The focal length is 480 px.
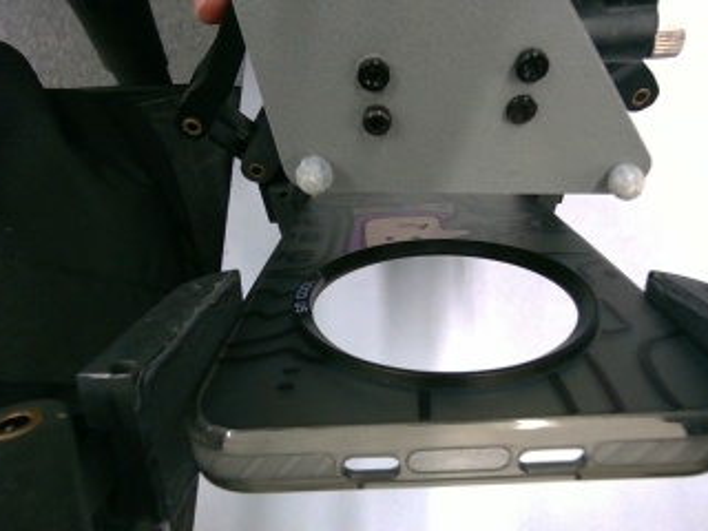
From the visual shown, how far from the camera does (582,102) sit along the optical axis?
68mm

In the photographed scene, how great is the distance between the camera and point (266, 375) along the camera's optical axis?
0.240 feet

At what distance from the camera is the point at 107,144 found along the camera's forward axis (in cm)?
32.7

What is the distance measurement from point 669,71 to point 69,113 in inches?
15.07

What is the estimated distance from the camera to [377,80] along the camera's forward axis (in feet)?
0.226

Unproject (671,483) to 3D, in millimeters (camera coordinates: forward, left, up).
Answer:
(203, -144, -99)

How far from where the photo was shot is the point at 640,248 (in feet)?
0.758

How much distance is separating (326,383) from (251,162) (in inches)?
3.70

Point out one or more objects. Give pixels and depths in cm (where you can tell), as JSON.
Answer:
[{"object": "black ring", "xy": [450, 317]}, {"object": "case", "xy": [461, 441], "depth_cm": 6.1}]

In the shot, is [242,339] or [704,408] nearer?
[704,408]

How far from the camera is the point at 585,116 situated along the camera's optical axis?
70mm

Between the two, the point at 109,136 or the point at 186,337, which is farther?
the point at 109,136

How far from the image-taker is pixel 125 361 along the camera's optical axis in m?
0.063

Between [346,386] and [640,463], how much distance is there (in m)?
0.042

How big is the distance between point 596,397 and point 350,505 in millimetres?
173

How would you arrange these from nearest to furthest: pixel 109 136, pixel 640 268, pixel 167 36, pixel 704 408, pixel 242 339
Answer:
1. pixel 704 408
2. pixel 242 339
3. pixel 640 268
4. pixel 109 136
5. pixel 167 36

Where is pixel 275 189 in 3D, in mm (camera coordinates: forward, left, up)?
(155, 24, 24)

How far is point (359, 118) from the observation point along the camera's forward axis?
7.4 centimetres
